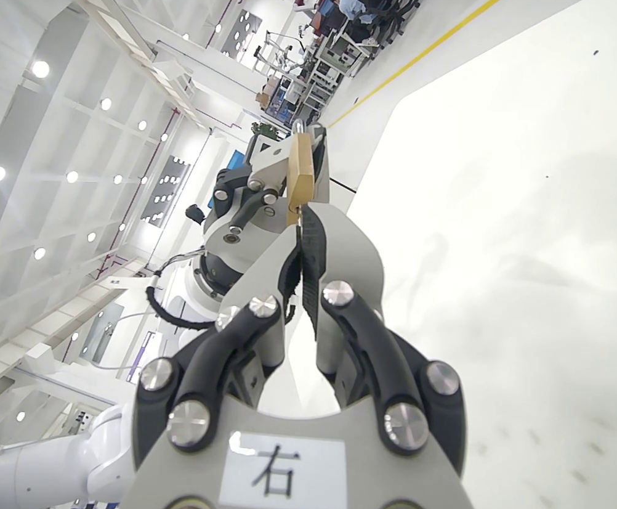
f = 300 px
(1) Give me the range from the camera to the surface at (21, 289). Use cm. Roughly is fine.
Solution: 460 centimetres.
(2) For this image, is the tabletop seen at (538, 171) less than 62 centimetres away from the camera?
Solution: Yes.
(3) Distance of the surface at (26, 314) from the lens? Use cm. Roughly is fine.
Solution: 488 centimetres.
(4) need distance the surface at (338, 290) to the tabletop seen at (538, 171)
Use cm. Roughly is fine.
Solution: 27 centimetres.
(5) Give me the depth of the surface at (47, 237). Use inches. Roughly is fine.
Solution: 184 inches.
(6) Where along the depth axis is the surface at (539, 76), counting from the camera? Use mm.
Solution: 292 millimetres.
